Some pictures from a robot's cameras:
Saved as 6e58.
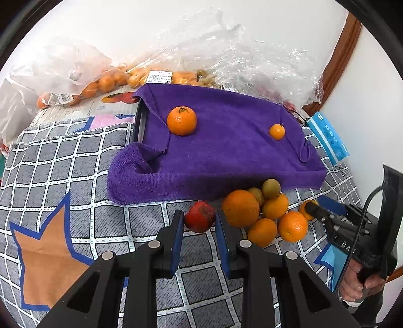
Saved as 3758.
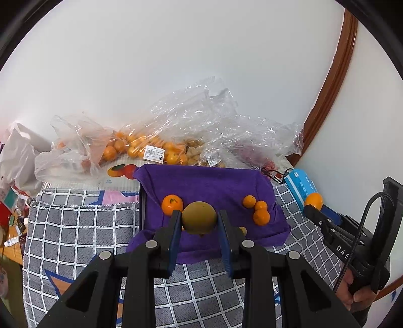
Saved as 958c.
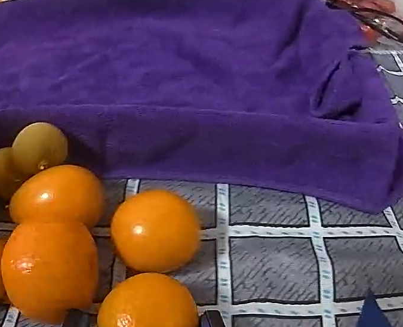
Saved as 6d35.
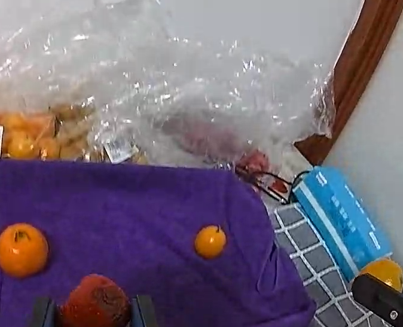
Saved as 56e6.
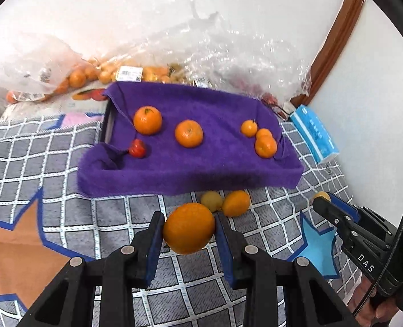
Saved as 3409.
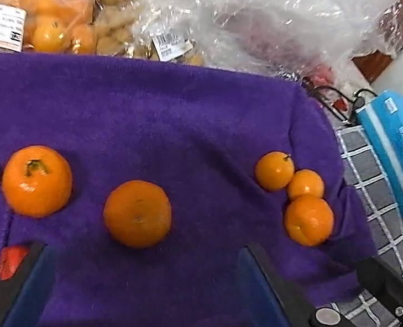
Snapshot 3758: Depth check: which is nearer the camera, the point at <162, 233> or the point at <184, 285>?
the point at <162, 233>
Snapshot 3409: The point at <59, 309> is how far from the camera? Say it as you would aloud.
seventeen centimetres
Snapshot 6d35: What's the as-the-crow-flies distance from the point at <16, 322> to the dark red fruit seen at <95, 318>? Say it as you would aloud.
eighteen centimetres
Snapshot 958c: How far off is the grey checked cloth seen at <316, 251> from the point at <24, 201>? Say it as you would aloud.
twelve centimetres
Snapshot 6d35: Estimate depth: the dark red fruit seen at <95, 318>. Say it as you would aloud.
ten centimetres
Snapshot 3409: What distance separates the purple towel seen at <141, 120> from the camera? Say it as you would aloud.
twenty-seven centimetres
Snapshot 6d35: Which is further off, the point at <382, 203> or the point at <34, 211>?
the point at <382, 203>
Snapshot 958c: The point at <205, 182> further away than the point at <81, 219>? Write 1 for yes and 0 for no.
1
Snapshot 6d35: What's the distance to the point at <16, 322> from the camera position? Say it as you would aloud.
twenty-three centimetres
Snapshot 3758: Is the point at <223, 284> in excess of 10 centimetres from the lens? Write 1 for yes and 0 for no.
1
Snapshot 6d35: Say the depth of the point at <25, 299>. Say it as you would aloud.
twenty-five centimetres
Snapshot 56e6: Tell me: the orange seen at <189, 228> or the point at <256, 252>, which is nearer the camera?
the point at <256, 252>
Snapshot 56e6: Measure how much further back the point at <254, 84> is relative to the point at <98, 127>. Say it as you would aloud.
fourteen centimetres
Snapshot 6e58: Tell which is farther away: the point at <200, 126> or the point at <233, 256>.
the point at <200, 126>
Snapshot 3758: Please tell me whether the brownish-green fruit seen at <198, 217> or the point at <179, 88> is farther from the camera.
the point at <179, 88>
